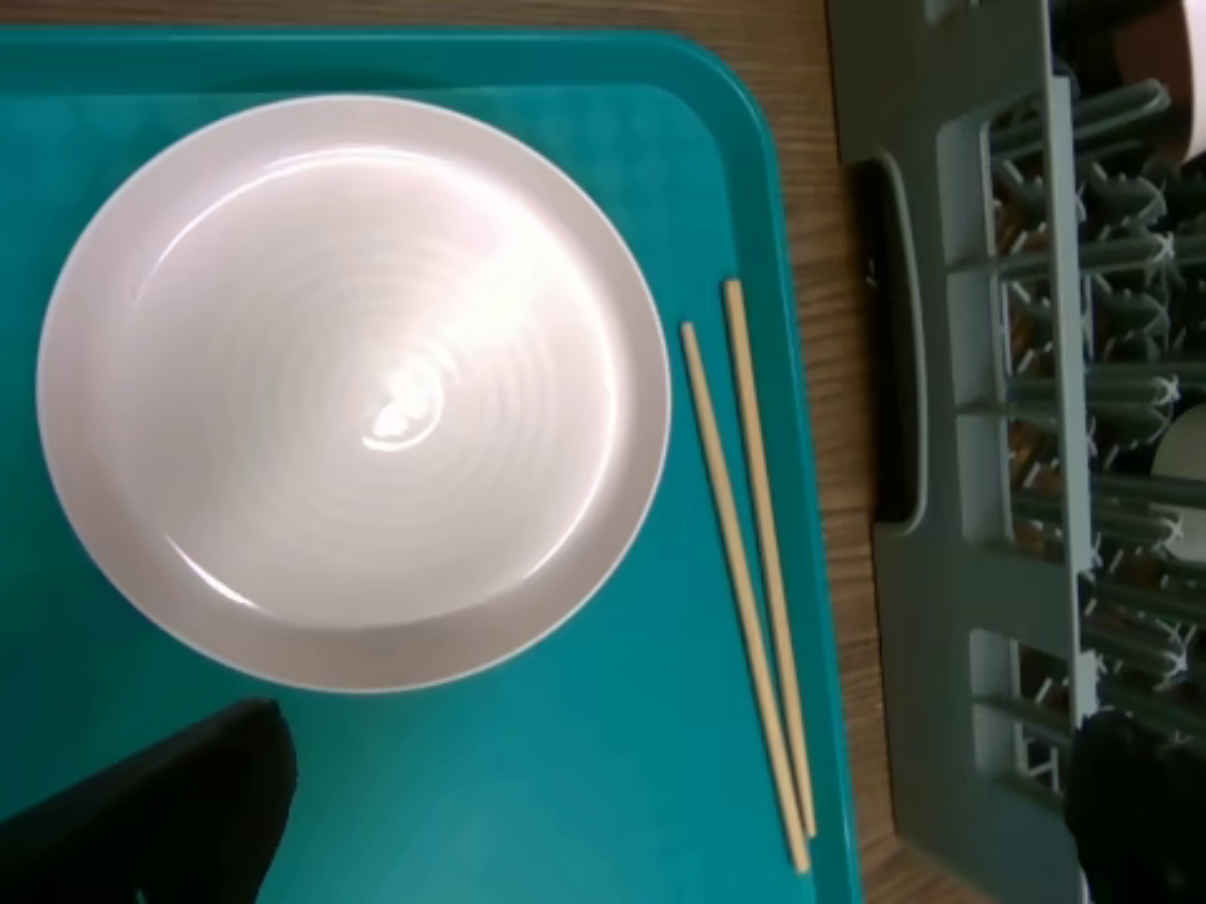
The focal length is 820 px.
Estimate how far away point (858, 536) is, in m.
0.36
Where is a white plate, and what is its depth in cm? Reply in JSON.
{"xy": [355, 367], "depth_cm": 26.3}
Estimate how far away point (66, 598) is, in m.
0.24
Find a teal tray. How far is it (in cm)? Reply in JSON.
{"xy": [556, 779], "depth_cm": 30.6}
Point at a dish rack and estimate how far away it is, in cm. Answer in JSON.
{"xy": [1046, 277], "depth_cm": 26.6}
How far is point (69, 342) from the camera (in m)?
0.22
